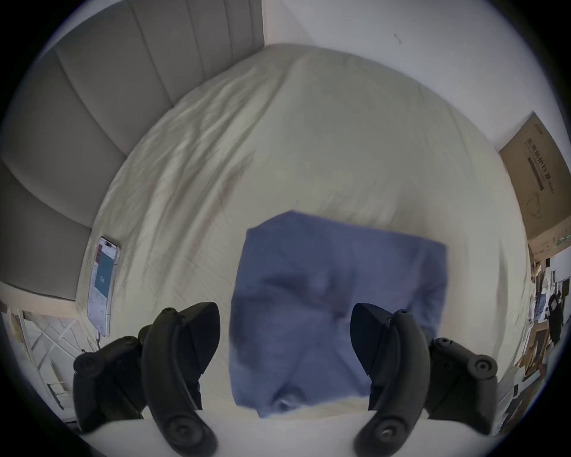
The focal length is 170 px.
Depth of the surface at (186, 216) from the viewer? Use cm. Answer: Approx. 19.9 centimeters
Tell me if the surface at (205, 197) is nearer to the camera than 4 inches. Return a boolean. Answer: False
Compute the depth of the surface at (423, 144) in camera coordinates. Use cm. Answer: Approx. 24.7 centimeters
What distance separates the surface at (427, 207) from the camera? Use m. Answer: Approx. 0.199 meters
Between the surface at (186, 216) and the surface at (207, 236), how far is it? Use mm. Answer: Approx. 46 millimeters
